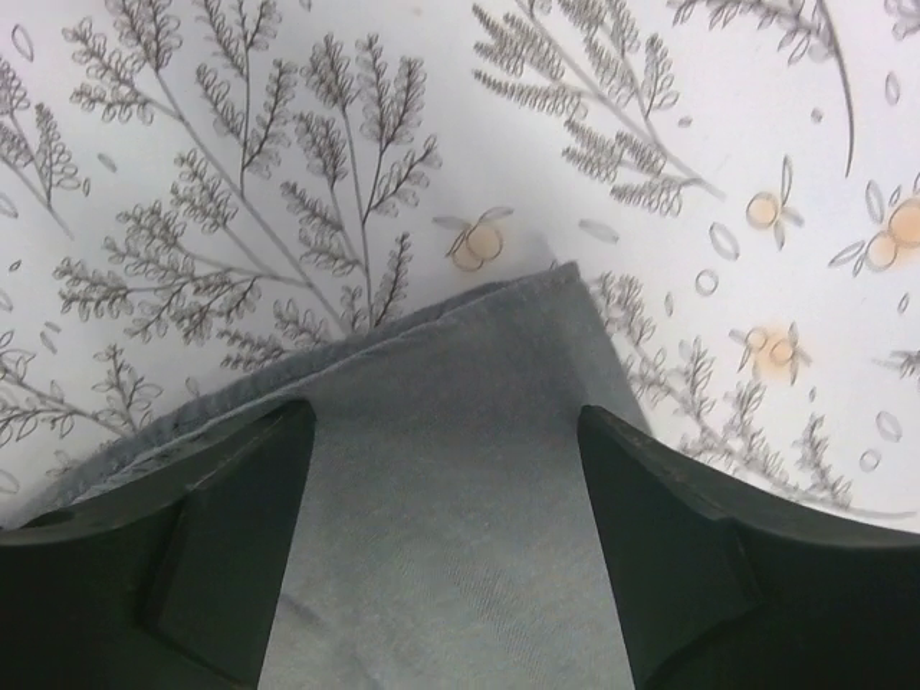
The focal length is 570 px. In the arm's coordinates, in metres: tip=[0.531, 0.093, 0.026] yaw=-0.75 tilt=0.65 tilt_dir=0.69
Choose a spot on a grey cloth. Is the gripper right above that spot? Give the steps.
Grey cloth: pixel (446, 567)
Spot straight below the gripper: (443, 416)
Offset right in the image ≈ 0.001 m
Offset up in the image ≈ -0.047 m
Image right, in the arm's axes = (cos(yaw), sin(yaw)) = (cos(-0.75), sin(-0.75)) = (0.732, -0.682)
Image up, in the arm's axes = (-sin(yaw), cos(yaw)) = (0.682, 0.732)
Move = offset right × image right + offset up × image up = 0.001 × (0.732, -0.682) + (-0.047) × (0.682, 0.732) = (-0.031, -0.035) m
Target = tip + move = (0.531, 0.093) + (-0.031, -0.035) = (0.500, 0.058) m
Distance to move = √((-0.031)² + (-0.035)²) = 0.047 m
Lined up (within 0.02 m)? 0.047 ≥ 0.02, so no
